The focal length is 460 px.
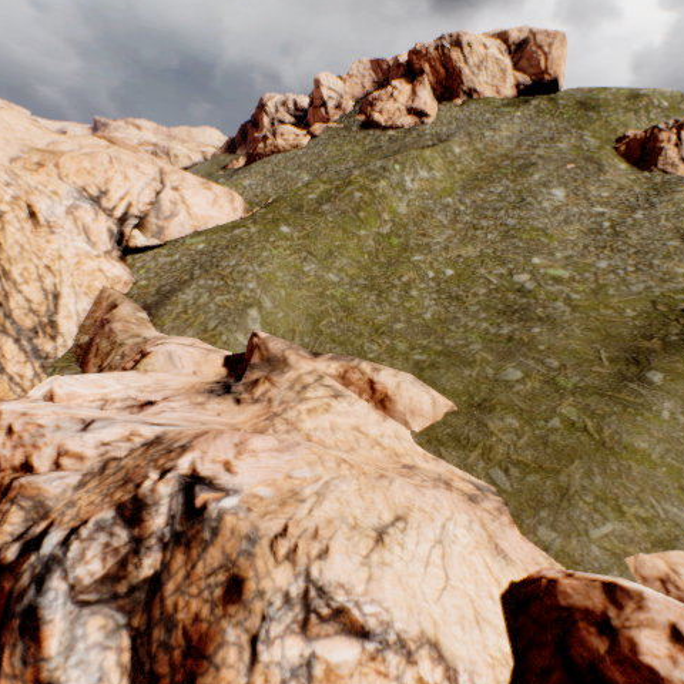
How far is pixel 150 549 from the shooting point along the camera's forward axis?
1044 centimetres

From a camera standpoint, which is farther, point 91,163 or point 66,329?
point 91,163

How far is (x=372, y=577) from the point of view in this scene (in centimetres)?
929

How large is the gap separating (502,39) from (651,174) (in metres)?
43.2

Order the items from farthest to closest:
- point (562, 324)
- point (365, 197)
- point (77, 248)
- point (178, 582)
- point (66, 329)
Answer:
point (365, 197) > point (77, 248) > point (66, 329) > point (562, 324) > point (178, 582)

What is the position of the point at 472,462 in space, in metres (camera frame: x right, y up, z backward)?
(5.42, -4.99, -18.55)

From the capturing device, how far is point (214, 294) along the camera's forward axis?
3170 cm

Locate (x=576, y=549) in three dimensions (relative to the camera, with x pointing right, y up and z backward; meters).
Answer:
(7.65, -6.76, -14.42)

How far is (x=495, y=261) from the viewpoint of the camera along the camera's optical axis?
37.3 meters

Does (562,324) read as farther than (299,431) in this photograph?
Yes

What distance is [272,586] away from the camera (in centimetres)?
893

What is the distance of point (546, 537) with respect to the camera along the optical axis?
1489 centimetres

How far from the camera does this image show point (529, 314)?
2967 cm

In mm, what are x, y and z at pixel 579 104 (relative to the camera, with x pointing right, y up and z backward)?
(36316, 36136, -68462)

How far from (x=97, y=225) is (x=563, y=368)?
114 feet

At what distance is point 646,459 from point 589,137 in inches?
2271

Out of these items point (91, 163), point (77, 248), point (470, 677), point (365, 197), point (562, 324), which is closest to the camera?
point (470, 677)

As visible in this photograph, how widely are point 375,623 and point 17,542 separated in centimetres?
855

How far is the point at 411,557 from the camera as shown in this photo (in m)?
10.0

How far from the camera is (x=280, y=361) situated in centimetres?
2317

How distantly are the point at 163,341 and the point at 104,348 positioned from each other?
386 cm

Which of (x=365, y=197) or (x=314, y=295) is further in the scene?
(x=365, y=197)

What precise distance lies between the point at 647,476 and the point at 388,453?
977 cm
